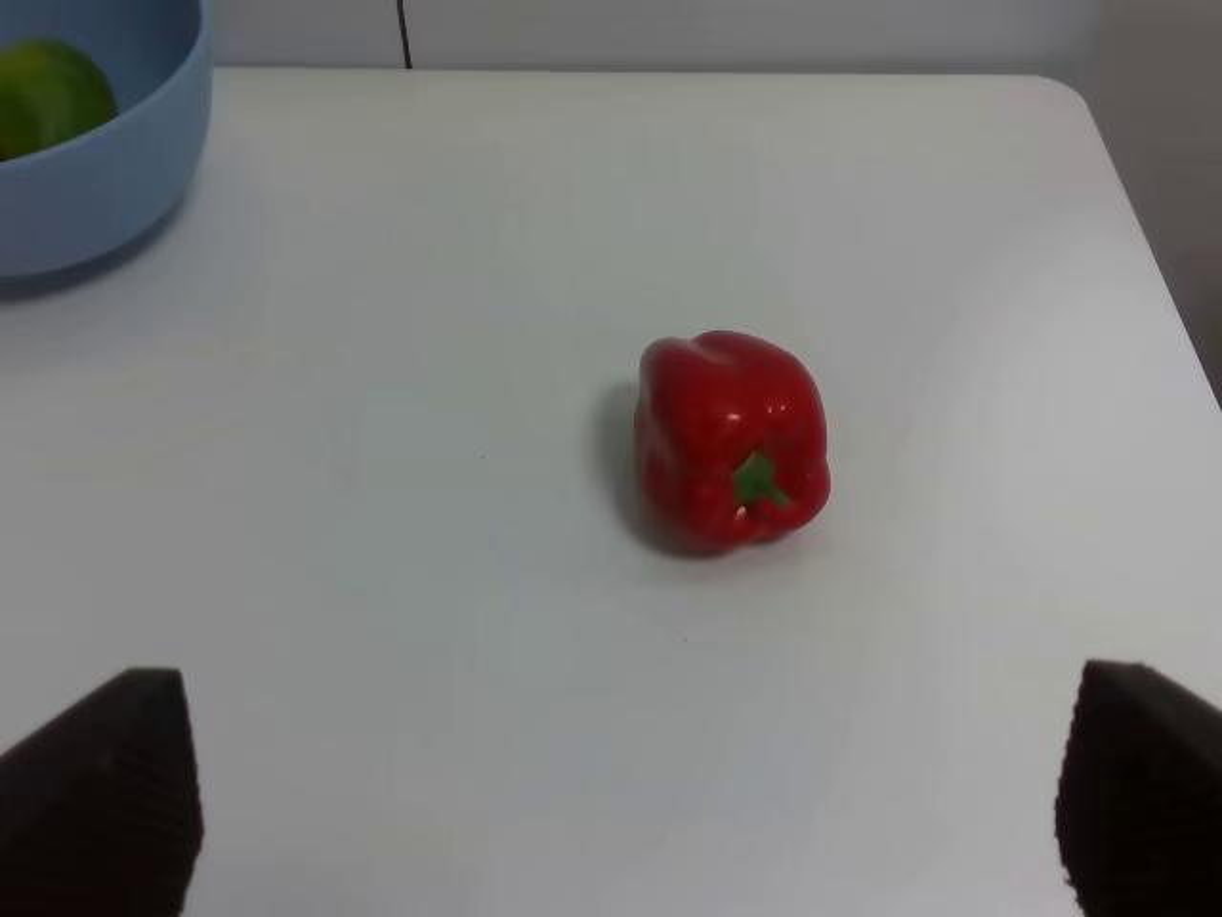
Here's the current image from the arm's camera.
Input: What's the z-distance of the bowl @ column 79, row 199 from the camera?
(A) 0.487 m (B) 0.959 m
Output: (A) 0.487 m
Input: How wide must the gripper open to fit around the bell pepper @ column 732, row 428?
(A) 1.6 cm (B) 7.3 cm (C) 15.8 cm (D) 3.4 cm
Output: (B) 7.3 cm
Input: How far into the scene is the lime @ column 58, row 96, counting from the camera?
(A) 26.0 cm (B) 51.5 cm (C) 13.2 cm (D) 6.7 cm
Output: (B) 51.5 cm
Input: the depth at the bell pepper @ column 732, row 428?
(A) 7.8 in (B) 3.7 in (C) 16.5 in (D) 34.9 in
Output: (C) 16.5 in
